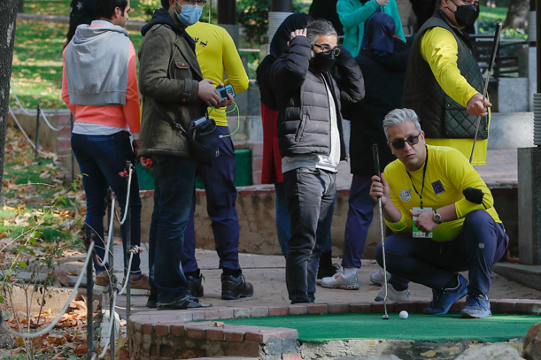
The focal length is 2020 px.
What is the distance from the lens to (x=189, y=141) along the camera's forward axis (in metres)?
12.1

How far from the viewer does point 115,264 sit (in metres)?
17.1

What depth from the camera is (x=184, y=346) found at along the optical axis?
10501mm

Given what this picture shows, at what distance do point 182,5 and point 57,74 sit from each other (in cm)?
2744

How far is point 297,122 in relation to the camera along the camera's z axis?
41.0 feet

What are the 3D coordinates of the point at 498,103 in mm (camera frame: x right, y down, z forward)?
(3231, -1078, 28698)

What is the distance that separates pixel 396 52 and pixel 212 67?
97.6 inches

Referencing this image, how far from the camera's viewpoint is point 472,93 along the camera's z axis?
41.9ft

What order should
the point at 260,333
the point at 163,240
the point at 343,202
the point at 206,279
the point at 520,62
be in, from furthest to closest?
the point at 520,62
the point at 343,202
the point at 206,279
the point at 163,240
the point at 260,333

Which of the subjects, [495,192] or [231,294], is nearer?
[231,294]

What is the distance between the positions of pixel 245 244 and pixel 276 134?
19.0ft

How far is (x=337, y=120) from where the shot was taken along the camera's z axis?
1316 centimetres

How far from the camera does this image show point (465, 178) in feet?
38.8

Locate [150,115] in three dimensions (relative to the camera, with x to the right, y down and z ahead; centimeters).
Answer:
(-73, -39, 1231)

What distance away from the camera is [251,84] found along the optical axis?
27.2 metres

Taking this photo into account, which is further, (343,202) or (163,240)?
(343,202)

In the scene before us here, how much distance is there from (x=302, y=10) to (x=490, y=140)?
748 inches

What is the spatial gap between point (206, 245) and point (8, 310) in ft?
18.9

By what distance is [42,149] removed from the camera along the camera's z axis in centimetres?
2709

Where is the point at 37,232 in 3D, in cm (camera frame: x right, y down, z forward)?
(-151, 34, 1309)

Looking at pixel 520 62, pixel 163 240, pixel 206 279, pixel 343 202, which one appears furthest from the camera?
pixel 520 62

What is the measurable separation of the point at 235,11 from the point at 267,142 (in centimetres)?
1660

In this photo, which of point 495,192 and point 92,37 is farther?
point 495,192
